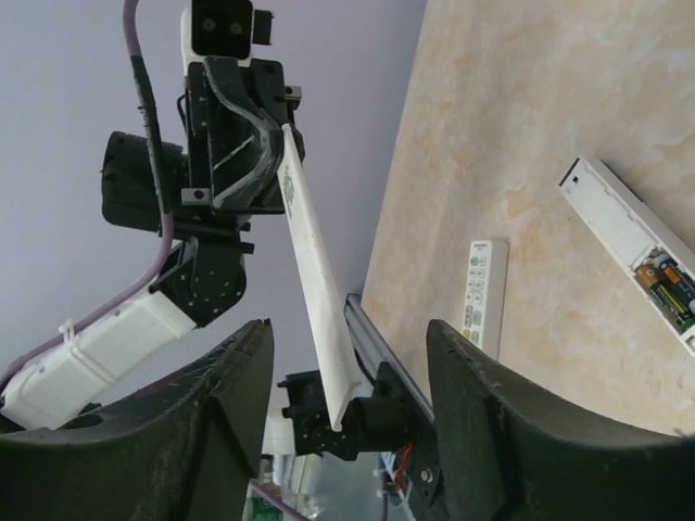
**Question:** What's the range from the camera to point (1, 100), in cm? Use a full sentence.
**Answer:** The estimated depth of point (1, 100) from the camera is 61.5 cm.

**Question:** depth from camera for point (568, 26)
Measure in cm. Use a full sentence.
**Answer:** The distance between the camera and point (568, 26) comes out to 37.9 cm.

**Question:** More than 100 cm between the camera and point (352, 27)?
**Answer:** Nope.

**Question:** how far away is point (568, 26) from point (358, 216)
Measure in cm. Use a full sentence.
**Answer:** Point (358, 216) and point (568, 26) sit about 46.0 cm from each other.

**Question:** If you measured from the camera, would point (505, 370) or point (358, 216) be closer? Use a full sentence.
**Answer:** Measured from the camera, the closer of point (505, 370) and point (358, 216) is point (505, 370).

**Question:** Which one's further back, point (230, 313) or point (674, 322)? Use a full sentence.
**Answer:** Seen from the camera, of point (230, 313) and point (674, 322) the further one is point (230, 313).

